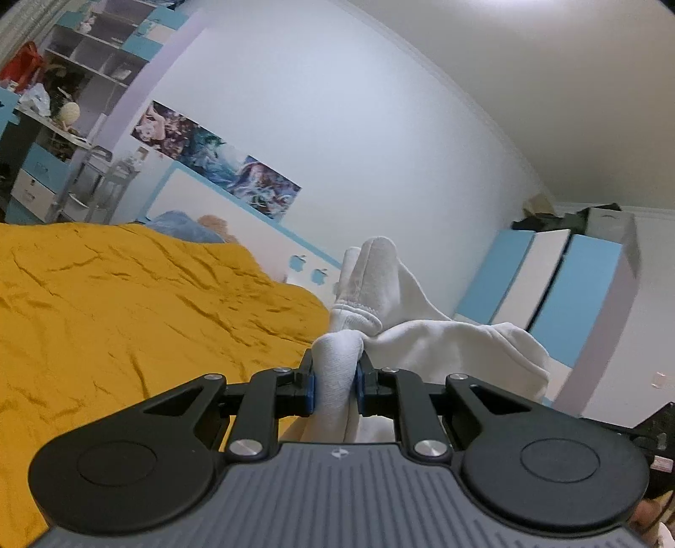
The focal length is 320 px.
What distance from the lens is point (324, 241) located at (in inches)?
82.46

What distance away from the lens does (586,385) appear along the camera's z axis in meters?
1.26

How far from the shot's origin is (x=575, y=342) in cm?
135.8

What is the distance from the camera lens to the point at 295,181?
2.00m

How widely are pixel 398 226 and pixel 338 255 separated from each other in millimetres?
494

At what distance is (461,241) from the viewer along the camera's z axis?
2.35 metres

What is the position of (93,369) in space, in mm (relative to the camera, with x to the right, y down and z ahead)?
(-419, 150, 398)

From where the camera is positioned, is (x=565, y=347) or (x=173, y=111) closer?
(x=565, y=347)

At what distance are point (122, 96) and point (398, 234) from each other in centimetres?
216.1

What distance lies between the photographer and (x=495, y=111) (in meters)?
2.06

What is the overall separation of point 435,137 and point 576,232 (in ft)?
4.13

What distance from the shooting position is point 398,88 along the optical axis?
2036 mm

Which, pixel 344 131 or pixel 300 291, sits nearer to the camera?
pixel 300 291

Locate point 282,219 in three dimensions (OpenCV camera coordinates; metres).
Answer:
(-0.369, -0.407, 2.012)

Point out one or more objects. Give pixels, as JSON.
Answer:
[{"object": "white garment", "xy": [443, 337]}]

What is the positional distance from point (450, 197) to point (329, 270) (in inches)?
43.67

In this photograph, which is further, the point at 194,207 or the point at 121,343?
the point at 194,207

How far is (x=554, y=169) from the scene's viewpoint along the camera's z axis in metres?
2.13
